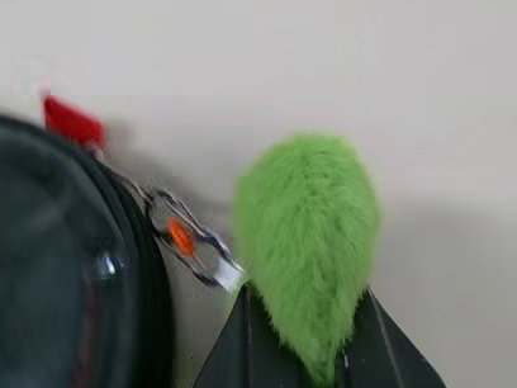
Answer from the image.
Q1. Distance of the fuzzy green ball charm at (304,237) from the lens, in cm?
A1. 7.1cm

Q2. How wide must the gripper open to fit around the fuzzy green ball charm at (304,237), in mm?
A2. 22mm

